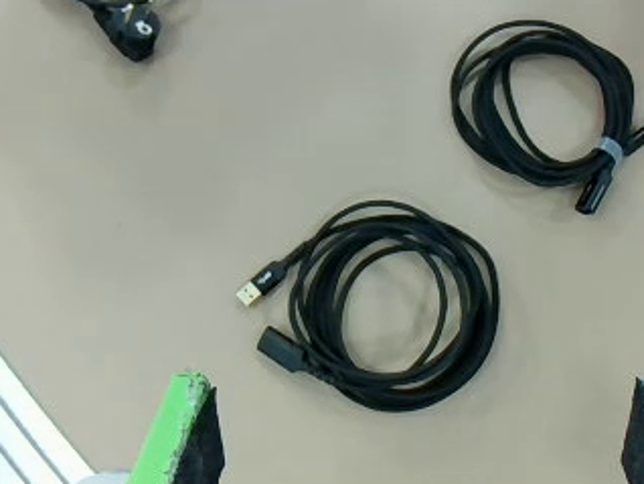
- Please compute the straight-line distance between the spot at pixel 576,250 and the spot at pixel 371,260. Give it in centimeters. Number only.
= 14
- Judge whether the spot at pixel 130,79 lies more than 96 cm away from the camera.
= Nope
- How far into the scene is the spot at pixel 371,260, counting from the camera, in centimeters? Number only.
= 48
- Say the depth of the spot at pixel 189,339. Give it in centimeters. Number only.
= 48
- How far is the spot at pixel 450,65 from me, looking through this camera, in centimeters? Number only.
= 51
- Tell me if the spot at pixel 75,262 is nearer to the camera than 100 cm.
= Yep
